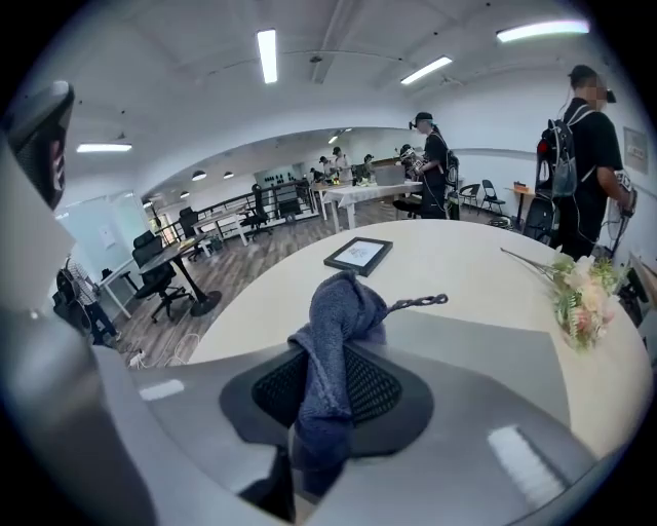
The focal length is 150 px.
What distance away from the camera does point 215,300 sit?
1.518 meters

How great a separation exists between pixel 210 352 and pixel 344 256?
0.331 meters

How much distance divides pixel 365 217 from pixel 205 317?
3366 mm

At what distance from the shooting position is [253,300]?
0.298 meters

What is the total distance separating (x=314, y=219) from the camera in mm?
3802

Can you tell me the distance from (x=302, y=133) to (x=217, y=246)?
3.299 meters

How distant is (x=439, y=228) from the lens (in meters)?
0.461

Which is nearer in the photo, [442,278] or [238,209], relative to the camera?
[442,278]

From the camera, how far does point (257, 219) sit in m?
3.043

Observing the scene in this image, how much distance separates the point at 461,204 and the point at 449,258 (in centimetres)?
432.9

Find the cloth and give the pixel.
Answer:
(334, 320)

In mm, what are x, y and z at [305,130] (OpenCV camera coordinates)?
(-544, -3038, 2921)

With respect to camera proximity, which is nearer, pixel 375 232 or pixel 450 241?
pixel 450 241

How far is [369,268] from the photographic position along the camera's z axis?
0.311m

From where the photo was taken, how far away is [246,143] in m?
2.732

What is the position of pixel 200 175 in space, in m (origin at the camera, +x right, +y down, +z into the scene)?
(-4.066, -2.774, 3.682)

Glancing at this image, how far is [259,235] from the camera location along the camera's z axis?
3427mm

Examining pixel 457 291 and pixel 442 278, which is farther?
pixel 442 278

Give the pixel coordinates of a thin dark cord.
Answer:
(416, 303)
